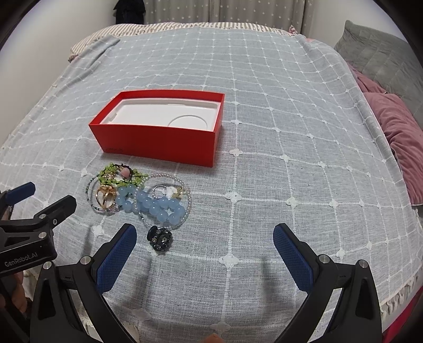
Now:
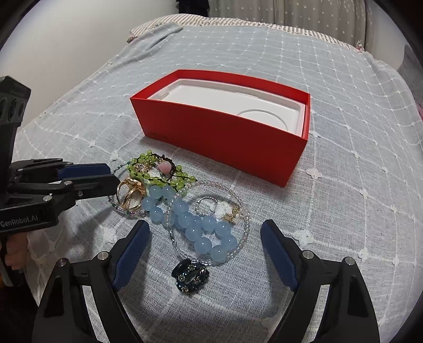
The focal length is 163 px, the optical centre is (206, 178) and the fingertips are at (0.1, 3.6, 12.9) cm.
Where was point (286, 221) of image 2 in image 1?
[218, 188]
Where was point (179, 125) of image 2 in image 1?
[129, 139]
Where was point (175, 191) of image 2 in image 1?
[136, 187]
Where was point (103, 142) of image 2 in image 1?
[71, 164]
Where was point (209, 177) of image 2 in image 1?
[157, 172]
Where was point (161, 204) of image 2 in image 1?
[129, 198]
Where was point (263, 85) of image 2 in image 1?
[188, 94]
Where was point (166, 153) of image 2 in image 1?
[124, 162]
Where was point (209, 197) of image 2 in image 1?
[160, 186]
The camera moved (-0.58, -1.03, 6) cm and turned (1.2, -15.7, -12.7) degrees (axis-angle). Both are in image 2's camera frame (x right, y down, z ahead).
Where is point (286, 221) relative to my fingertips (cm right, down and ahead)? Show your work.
Match in image 1: (218, 188)
Lens distortion: too large to triangulate
Depth ≈ 11.6 cm
Right of the camera ≈ 6.4 cm
Down from the camera ≈ 3.4 cm
Offset = (right, down, depth) − fingertips = (6.4, 3.4, 11.6) − (0.1, 3.6, 12.9) = (6.3, -0.2, -1.3) cm
Is that point where the fingertips would close? no
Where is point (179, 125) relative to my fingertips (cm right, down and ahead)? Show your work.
Match in image 1: (129, 139)
Lens distortion: too large to triangulate
Depth ≈ 14.7 cm
Right of the camera ≈ -2.6 cm
Down from the camera ≈ -5.1 cm
Offset = (right, down, depth) − fingertips = (-2.6, -5.1, 14.7) − (0.1, 3.6, 12.9) = (-2.7, -8.7, 1.8) cm
Is that point where the fingertips would close? no
